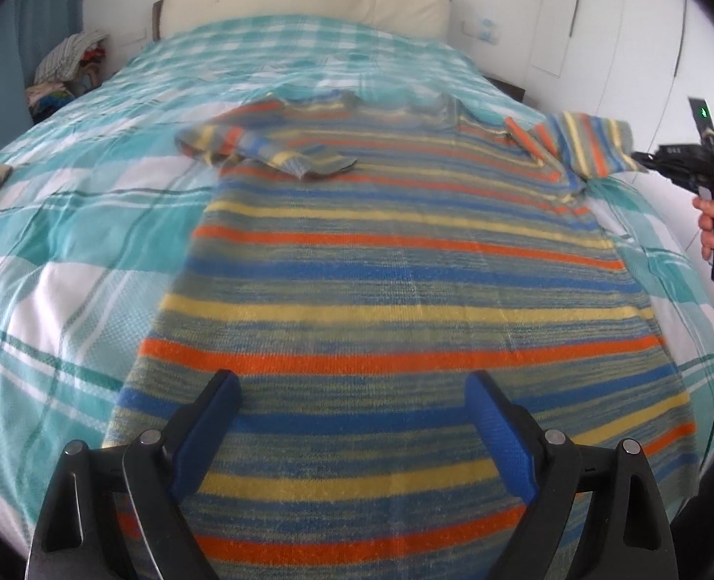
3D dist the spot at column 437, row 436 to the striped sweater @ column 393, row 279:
85 millimeters
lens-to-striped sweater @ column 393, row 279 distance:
164 millimeters
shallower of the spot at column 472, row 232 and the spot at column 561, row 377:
the spot at column 561, row 377
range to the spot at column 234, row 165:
231 millimeters
